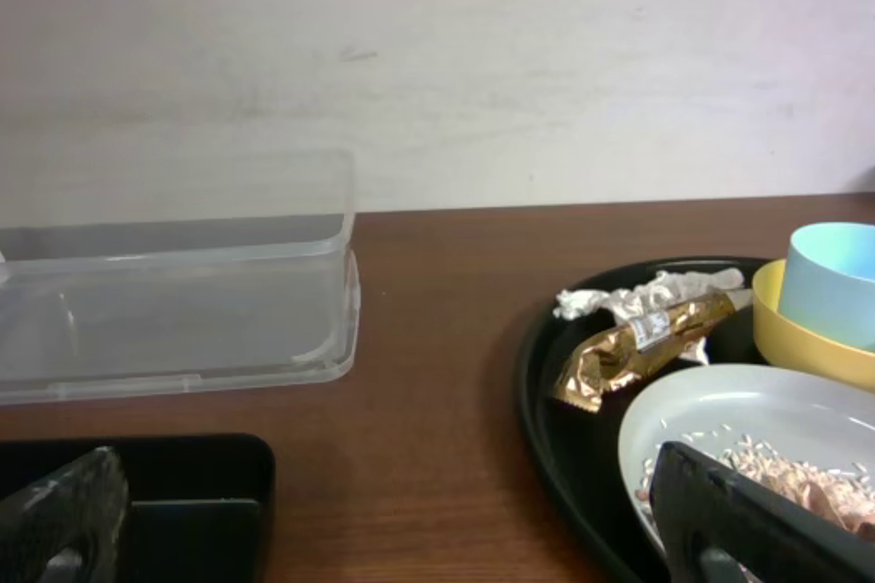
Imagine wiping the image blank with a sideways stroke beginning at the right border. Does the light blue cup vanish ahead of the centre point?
Yes.
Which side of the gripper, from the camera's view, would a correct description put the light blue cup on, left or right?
Right.
